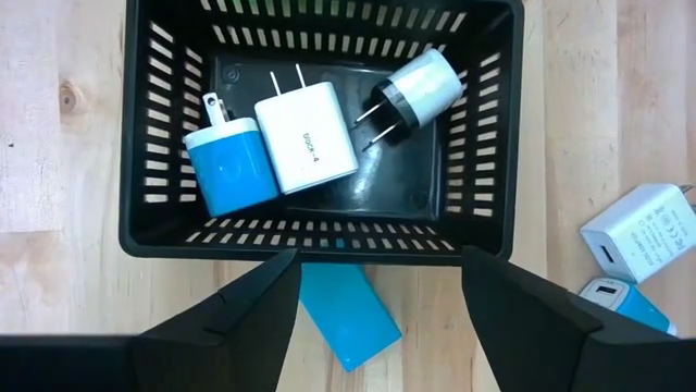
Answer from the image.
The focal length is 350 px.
(1) From the camera's view, which of right or left makes the statement 'the white charger at (307,142) lies to the ___ of the white-and-black cylindrical plug at (419,93)' untrue?
Solution: right
(2) Which of the two gets the smaller horizontal pixel coordinate, the teal block at (347,316) or the teal charger at (232,172)?
Solution: the teal charger
(3) Suppose a camera move to centre the teal charger at (232,172) is too large. Which side of centre will the teal charger at (232,172) end up on, left or right?
Solution: right
